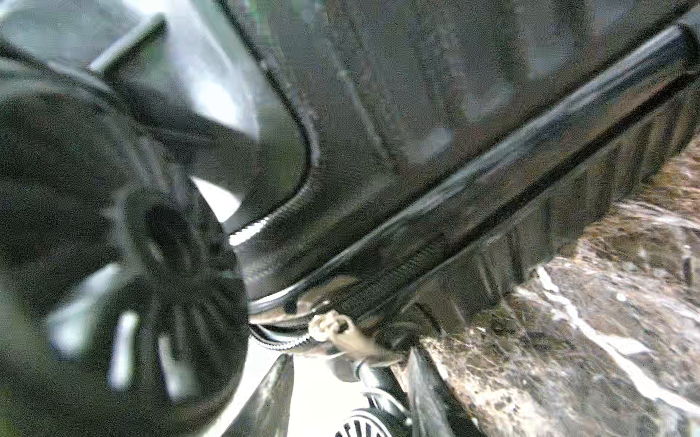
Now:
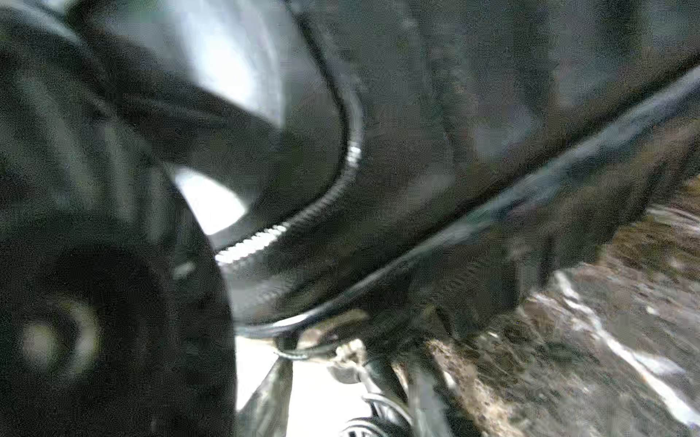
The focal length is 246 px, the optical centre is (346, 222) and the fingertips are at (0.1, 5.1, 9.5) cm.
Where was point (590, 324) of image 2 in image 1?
[567, 314]
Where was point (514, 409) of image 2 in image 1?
[500, 396]
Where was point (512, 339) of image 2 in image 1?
[498, 332]
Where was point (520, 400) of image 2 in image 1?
[505, 387]
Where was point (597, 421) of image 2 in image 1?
[573, 401]
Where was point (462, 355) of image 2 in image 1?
[453, 350]
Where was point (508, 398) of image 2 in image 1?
[494, 386]
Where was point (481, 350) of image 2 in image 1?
[470, 344]
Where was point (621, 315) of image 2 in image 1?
[594, 304]
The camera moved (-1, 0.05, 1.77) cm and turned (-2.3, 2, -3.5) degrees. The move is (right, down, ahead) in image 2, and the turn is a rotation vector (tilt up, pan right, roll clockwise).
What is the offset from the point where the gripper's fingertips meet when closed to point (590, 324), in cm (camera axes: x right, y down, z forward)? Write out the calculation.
Same point in image 1: (567, 314)
Lens distortion: small
With the camera's turn undone = (567, 314) rotated by (2.3, -2, 3.5) degrees = (543, 313)
Disparity in x = 543 - 590 = -47 px
Pixels from centre = 543 - 346 = 197 px
Depth = (focal length × move right - pixels from centre × move ahead) / disparity = (246 × (-1) - 197 × 1.77) / (-47) = (-246 - 348.69) / (-47) = -594.69 / (-47) = 12.7 cm
Right of the camera ≈ 12.7 cm
Down from the camera ≈ 4.9 cm
From the fingertips = (right, down, depth) - fingertips = (12.7, 4.9, 12.7) - (0.1, 5.1, 9.5) = (12.6, -0.2, 3.2) cm
Between the fingers? no
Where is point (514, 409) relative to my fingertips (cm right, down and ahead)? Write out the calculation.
Same point in image 1: (500, 396)
Lens distortion: small
With the camera's turn undone = (500, 396) rotated by (2.3, -2, 3.5) degrees = (474, 387)
Disparity in x = 474 - 514 = -40 px
Pixels from centre = 474 - 346 = 128 px
Depth = (focal length × move right - pixels from centre × move ahead) / disparity = (246 × (-1) - 128 × 1.77) / (-40) = (-246 - 226.56) / (-40) = -472.56 / (-40) = 11.8 cm
Right of the camera ≈ 8.1 cm
Down from the camera ≈ 8.4 cm
From the fingertips = (right, down, depth) - fingertips = (8.1, 8.4, 11.8) - (0.1, 5.1, 9.5) = (8.0, 3.3, 2.3) cm
Between the fingers? no
